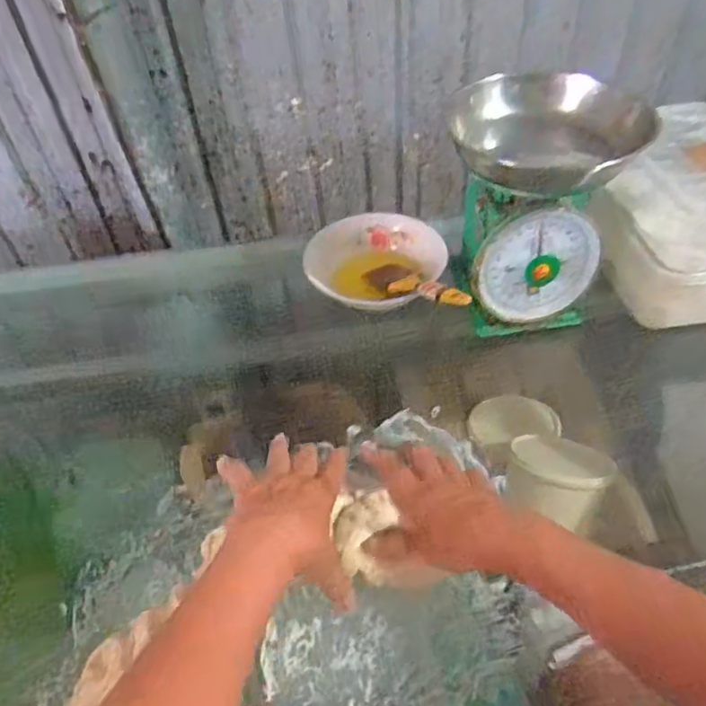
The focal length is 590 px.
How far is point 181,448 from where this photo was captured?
3.978 feet

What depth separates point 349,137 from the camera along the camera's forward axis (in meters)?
0.997

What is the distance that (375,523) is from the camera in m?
0.464

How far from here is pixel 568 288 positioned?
0.664 metres

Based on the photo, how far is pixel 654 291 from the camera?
0.647 meters

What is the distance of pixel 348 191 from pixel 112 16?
17.92 inches

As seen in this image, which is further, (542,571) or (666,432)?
(666,432)

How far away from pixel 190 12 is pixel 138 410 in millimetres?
738

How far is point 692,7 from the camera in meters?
0.962

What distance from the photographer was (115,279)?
111.7cm

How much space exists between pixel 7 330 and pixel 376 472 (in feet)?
2.997

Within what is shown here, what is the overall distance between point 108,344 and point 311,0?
0.725 meters

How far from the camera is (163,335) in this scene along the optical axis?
1.191 m

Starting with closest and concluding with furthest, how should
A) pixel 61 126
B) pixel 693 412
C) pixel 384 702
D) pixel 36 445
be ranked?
pixel 384 702, pixel 61 126, pixel 693 412, pixel 36 445

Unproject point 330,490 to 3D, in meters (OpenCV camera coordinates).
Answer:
(-0.017, 0.109, 0.465)

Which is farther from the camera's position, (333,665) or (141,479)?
(141,479)

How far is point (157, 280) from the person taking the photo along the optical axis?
1126 millimetres

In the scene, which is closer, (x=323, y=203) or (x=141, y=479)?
(x=323, y=203)

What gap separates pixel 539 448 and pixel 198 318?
0.704 metres

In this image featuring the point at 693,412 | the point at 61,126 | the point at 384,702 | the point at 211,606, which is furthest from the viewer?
the point at 693,412

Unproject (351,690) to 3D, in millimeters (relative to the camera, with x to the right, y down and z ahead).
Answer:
(-1, 255, 440)

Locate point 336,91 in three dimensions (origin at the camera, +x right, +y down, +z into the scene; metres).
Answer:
(-0.026, -0.415, 0.941)

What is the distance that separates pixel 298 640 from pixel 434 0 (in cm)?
86.4
